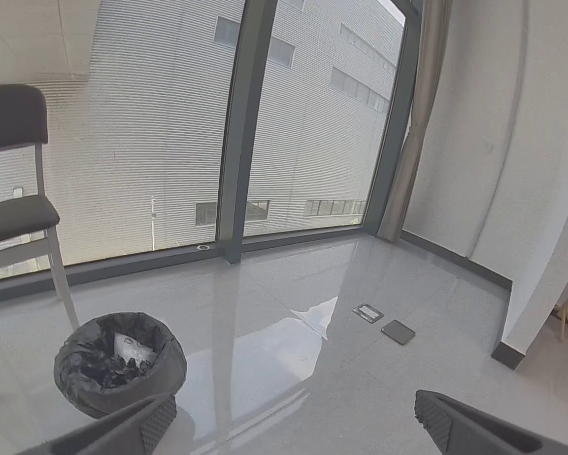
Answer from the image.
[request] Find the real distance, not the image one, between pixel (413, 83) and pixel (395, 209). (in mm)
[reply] 1071 mm
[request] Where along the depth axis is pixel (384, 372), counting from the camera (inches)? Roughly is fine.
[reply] 29 in
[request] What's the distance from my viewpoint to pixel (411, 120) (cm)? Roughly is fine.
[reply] 195 cm
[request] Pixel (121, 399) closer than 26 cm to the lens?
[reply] nope
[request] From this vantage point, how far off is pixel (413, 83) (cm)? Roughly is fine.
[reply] 185 cm
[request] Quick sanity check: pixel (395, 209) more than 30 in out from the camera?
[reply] yep
